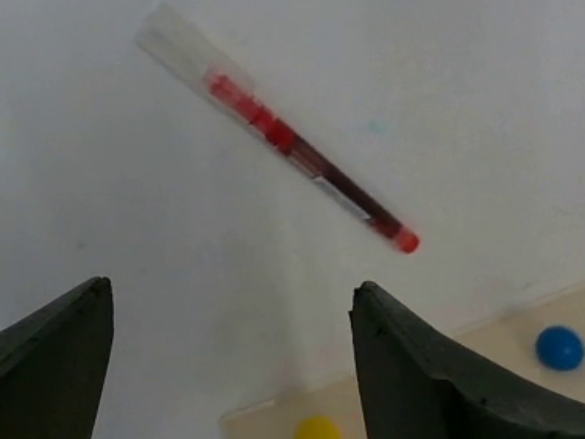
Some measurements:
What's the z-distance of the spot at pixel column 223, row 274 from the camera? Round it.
Close to 10 in.

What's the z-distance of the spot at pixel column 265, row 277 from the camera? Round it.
Close to 10 in.

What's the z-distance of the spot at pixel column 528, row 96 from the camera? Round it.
Close to 10 in.

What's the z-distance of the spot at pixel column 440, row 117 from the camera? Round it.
Close to 10 in.

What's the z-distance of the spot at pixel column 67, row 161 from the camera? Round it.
Close to 8 in.

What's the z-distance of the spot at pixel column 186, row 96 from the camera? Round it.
Close to 8 in.

